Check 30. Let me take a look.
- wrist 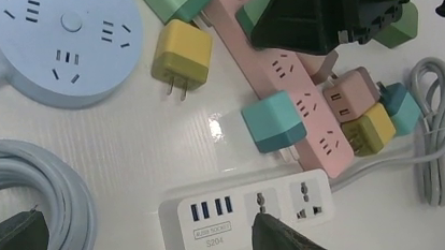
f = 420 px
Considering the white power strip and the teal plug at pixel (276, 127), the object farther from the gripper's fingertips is the teal plug.
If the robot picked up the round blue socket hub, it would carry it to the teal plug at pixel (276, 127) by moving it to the right in the frame.
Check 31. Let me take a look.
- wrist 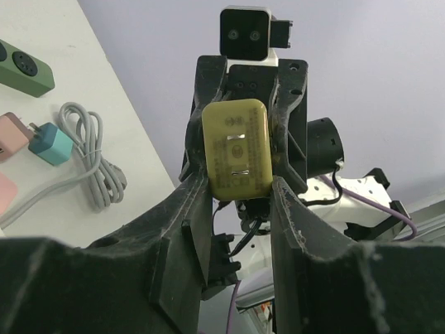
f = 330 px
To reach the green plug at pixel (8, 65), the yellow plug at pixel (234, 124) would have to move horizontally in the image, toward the left.
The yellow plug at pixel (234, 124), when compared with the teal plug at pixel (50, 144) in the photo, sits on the right.
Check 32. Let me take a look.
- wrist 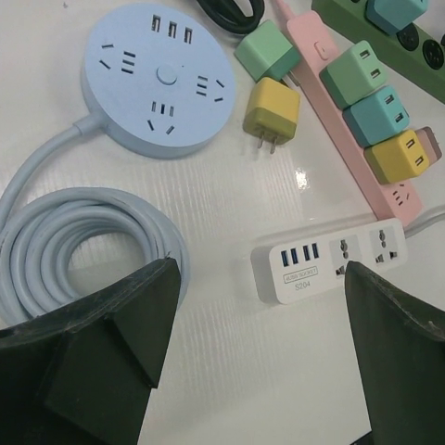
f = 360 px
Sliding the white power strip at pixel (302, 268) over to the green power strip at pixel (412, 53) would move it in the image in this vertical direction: up.
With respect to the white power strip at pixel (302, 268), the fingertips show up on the left side of the frame.
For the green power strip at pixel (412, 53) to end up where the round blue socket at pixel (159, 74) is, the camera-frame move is 23.7 cm to the left, 8.6 cm down and 14.7 cm back.
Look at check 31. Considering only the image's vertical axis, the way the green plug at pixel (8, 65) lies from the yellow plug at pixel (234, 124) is up.
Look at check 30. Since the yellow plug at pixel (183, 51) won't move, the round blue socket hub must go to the right in the image to meet it.
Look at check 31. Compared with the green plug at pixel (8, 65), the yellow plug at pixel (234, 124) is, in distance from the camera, closer.
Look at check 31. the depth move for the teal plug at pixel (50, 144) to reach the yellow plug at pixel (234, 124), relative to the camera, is closer
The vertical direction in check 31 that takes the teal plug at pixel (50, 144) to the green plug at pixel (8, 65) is up.
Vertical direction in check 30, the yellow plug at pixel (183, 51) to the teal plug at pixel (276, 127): down.
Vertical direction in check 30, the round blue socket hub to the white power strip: down.
